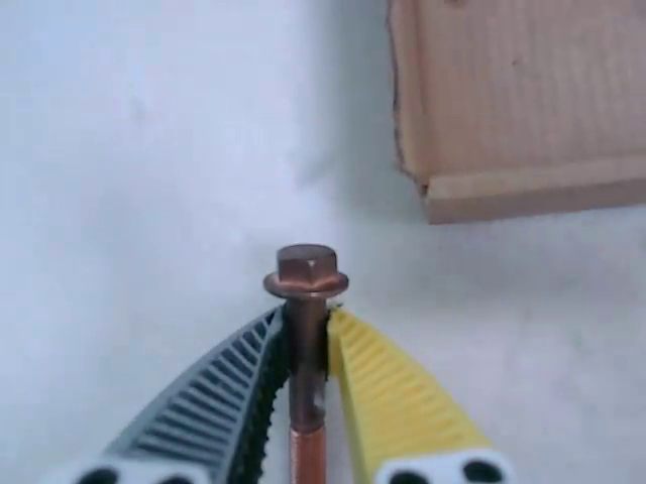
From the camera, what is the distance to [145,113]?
17.1 centimetres

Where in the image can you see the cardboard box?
[515, 101]

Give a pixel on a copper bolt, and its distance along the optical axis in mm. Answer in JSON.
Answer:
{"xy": [305, 273], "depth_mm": 119}

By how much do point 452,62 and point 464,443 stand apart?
0.513 feet

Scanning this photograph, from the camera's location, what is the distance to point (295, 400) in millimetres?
131

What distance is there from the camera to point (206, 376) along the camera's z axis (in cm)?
10.0

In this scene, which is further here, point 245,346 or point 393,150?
point 393,150

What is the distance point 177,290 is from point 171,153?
0.168 ft

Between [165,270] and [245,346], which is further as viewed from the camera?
[165,270]

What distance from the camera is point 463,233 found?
0.185 meters

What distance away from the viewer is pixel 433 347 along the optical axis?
17.5 centimetres

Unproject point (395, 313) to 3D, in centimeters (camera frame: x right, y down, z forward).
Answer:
(2.8, 2.8, 17.5)

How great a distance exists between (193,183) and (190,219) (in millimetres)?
14

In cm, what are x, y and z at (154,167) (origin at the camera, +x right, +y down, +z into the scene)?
(-6.2, -2.7, 16.8)

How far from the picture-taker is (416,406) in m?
0.092

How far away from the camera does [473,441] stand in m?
0.084

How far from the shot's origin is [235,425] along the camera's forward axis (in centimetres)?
8.7
